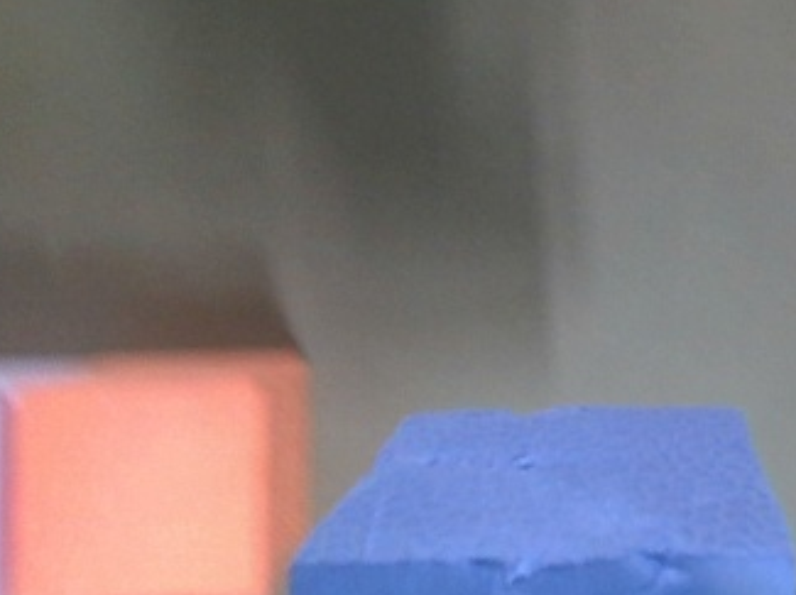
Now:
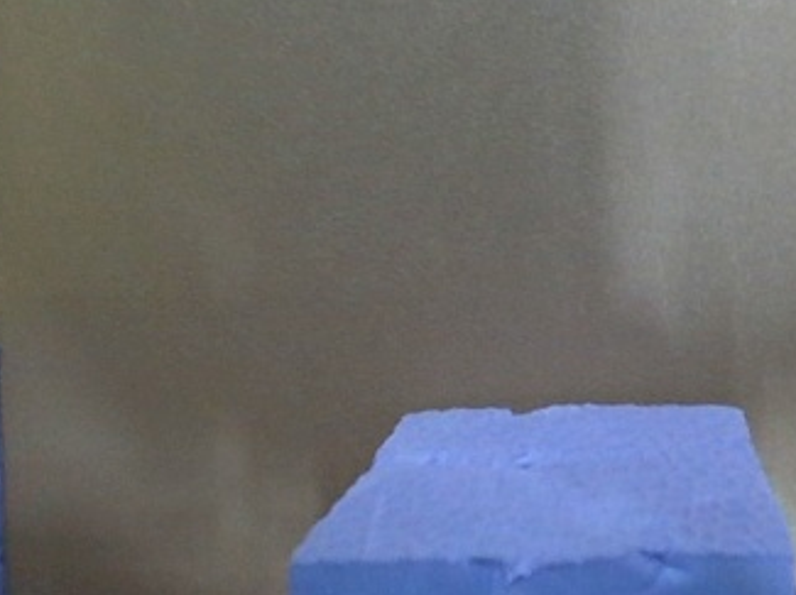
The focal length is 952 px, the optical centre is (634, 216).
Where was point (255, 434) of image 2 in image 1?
[48, 210]
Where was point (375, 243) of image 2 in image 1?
[112, 102]
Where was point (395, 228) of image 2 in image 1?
[123, 93]
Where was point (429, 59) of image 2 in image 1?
[137, 1]
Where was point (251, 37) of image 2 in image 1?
out of view
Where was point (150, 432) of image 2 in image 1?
out of view
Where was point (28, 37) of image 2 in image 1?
out of view
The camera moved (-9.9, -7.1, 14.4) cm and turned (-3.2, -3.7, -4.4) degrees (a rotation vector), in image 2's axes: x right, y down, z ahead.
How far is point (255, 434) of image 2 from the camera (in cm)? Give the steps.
In image 1: (48, 210)
Lens distortion: small
Corrected for the turn = (48, 210) rotated by (3.2, 3.7, 4.4) degrees = (132, 117)
Shift in y = 117 − 434 = -317 px
Pixels from centre = 117 − 216 = -99 px
Depth = (focal length × move down − pixels from centre × move ahead) ÷ shift = (952 × (-7.1) − (-99) × 14.4) ÷ (-317) = (-6759.2 − (-1425.6)) ÷ (-317) = -5333.6 ÷ (-317) = 16.8 cm
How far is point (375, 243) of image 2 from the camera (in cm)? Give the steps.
In image 1: (112, 102)
Lens distortion: small
Corrected for the turn = (112, 102) rotated by (3.2, 3.7, 4.4) degrees = (197, 16)
Shift in y = 16 − 243 = -227 px
Pixels from centre = 16 − 216 = -200 px
Depth = (focal length × move down − pixels from centre × move ahead) ÷ shift = (952 × (-7.1) − (-200) × 14.4) ÷ (-227) = (-6759.2 − (-2880)) ÷ (-227) = -3879.2 ÷ (-227) = 17.1 cm
